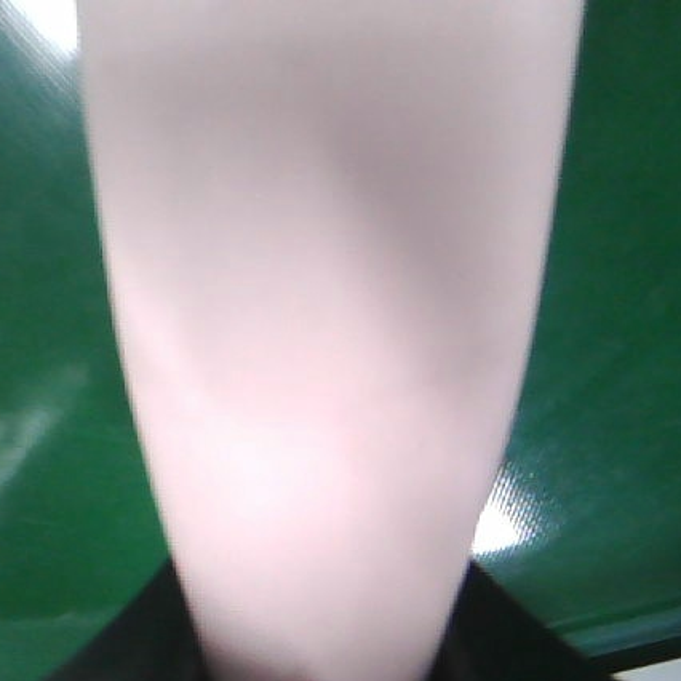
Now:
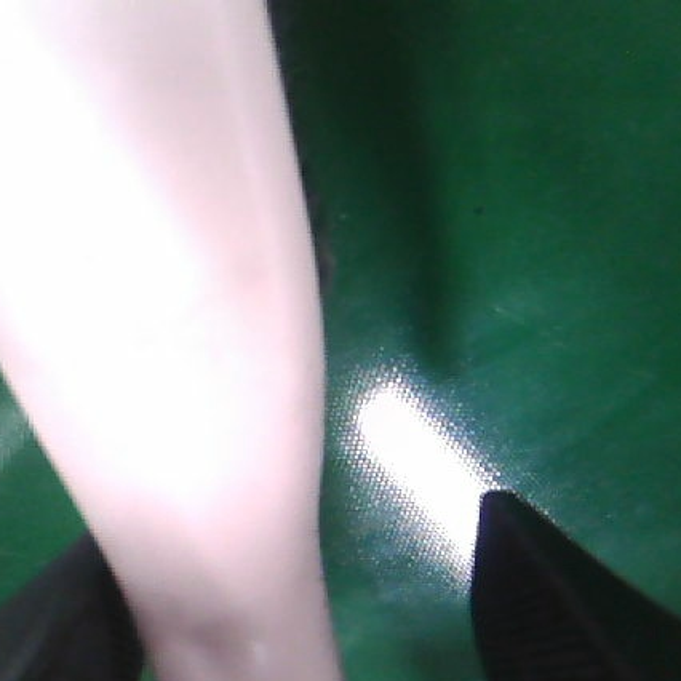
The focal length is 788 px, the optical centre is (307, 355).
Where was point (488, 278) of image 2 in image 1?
hidden
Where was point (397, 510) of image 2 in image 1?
hidden
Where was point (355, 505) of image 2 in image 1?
hidden
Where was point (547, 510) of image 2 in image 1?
[532, 473]
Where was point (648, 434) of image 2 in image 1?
[621, 400]
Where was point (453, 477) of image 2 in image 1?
hidden
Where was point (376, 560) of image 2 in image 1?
hidden
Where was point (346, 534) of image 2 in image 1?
hidden
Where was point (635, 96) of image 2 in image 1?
[596, 95]
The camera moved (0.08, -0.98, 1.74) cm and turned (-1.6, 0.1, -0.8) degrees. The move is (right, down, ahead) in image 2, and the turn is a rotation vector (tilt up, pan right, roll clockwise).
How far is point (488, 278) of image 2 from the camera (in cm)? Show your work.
Same point in image 1: hidden, so can't triangulate
Depth by eye ≈ 14.6 cm
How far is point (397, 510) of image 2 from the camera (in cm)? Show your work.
Same point in image 1: hidden, so can't triangulate
Depth by eye ≈ 17.0 cm
